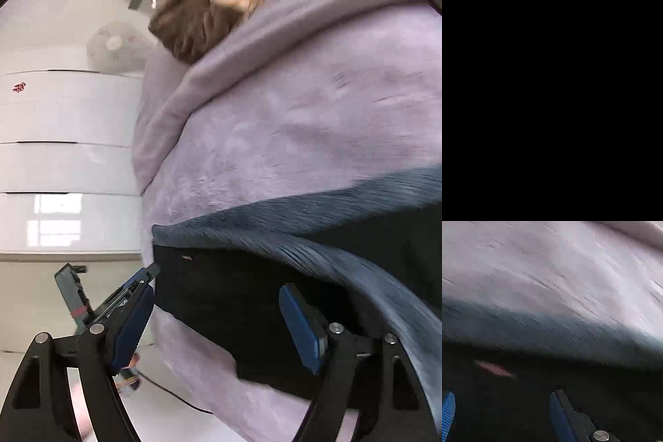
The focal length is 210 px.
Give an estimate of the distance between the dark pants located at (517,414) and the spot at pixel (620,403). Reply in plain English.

Best guess: 10.9 cm.

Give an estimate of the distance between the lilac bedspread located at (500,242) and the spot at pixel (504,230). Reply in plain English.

Best guess: 2.3 cm.

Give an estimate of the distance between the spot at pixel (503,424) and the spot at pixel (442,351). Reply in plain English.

Best guess: 8.8 cm.

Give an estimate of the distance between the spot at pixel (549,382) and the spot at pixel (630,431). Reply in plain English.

Best guess: 10.6 cm.

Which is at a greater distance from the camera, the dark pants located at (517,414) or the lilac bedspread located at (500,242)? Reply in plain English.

The lilac bedspread, it's more distant.

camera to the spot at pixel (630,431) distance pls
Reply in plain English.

Maybe 19.8 cm.

